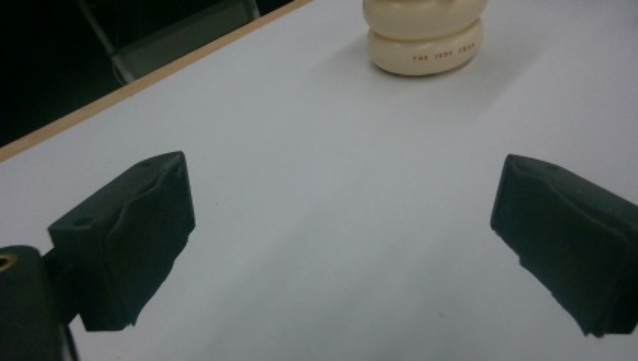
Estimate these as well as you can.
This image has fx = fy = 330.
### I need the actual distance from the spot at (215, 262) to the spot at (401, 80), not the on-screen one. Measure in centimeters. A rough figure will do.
Best guess: 22 cm.

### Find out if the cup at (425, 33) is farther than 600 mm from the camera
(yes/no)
no

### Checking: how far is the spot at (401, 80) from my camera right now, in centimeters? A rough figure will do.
Looks like 29 cm.

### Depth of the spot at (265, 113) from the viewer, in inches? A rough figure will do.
Around 12 in.

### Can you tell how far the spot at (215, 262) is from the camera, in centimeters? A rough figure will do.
Somewhere near 19 cm.

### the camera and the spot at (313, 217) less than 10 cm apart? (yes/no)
no

